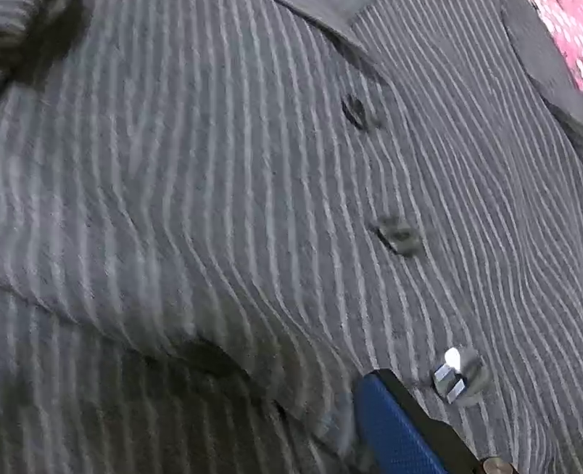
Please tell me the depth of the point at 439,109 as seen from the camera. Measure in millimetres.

about 250 millimetres

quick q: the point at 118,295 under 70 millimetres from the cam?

no

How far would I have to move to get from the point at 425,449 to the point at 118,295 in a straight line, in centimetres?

about 8.8 centimetres

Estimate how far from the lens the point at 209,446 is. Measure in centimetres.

about 12.0 centimetres

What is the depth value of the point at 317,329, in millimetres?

about 148 millimetres

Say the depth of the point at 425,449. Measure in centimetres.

about 8.3 centimetres

